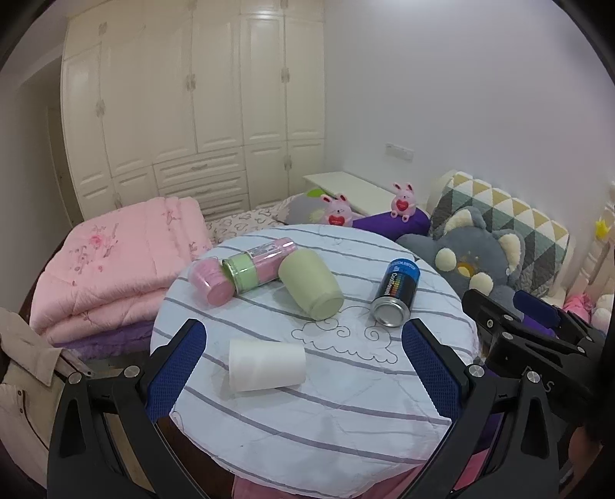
<question>Planning a pinch grasp: is the pale green cup located at (310, 284) narrower than the 10 cm finger gap? Return JSON.</question>
<answer>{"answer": true}</answer>
<question>Estimate how far from the lens the folded pink quilt located at (115, 268) is. [cm] Return JSON.</question>
<answer>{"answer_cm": 71.5}</answer>
<question>Which one is less deep in the scene, the round striped table located at (346, 402) or the blue can located at (396, 292)? Return JSON.</question>
<answer>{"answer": "round striped table"}</answer>
<question>Which of these two is further from the camera: the white paper cup located at (265, 364), the pale green cup located at (310, 284)? Return JSON.</question>
<answer>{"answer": "pale green cup"}</answer>
